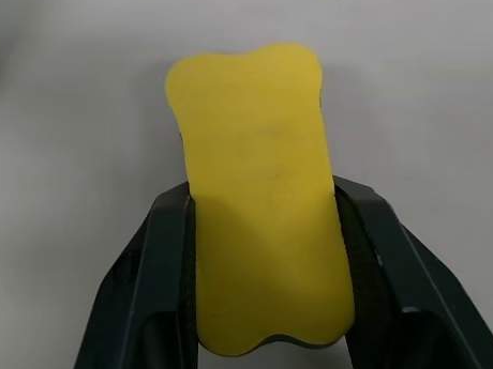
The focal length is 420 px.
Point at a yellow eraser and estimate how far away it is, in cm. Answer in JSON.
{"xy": [272, 274], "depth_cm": 7.9}
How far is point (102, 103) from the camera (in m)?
0.110
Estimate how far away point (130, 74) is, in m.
0.113
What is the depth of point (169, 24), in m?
0.118
